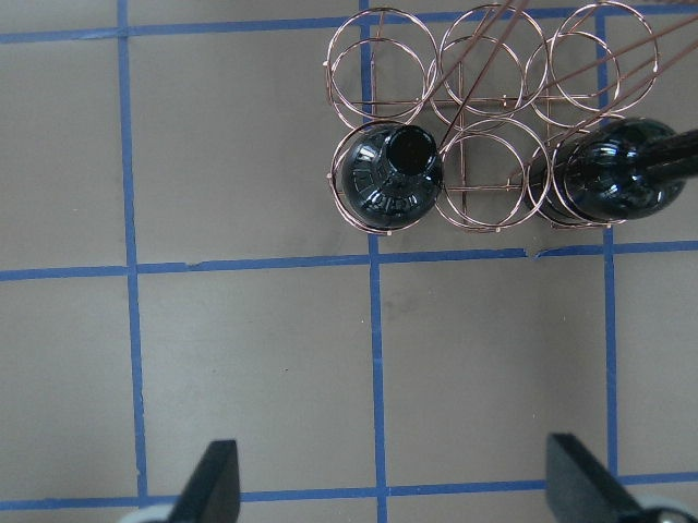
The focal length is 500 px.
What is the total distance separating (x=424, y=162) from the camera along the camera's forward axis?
0.26m

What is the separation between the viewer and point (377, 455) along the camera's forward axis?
1.696 feet

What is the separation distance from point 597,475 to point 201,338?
17.68 inches

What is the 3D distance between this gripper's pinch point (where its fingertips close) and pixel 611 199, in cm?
27.3

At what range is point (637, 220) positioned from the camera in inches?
20.09

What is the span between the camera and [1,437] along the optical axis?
51.5 centimetres

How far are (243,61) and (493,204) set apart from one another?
289 millimetres

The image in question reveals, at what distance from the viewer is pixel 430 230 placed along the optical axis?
0.51 m

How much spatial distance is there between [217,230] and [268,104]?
137 millimetres

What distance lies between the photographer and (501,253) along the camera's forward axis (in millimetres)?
511

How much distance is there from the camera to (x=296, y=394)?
1.690 feet

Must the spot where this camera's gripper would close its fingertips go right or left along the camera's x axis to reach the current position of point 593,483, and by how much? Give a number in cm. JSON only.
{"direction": "right", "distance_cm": 4.5}

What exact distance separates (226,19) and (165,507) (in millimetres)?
502

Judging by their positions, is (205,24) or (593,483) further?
(205,24)

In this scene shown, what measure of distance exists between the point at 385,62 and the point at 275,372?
1.090 feet

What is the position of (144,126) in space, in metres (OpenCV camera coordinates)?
(-0.212, -0.132, 0.506)

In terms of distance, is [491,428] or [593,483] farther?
[491,428]

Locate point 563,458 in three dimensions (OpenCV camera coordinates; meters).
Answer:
(0.055, 0.053, 0.133)

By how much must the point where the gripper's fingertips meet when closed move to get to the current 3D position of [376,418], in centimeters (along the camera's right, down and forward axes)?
(1.1, 10.4, 35.6)

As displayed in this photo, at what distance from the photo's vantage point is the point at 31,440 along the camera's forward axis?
0.52 metres

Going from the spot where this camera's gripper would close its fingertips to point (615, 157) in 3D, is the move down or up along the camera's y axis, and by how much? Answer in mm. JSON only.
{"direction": "up", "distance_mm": 129}

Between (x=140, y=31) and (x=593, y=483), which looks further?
(x=140, y=31)

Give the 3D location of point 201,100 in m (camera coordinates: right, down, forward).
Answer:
(-0.155, -0.158, 0.506)

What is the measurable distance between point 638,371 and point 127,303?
0.53 m

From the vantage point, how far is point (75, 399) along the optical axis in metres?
0.51
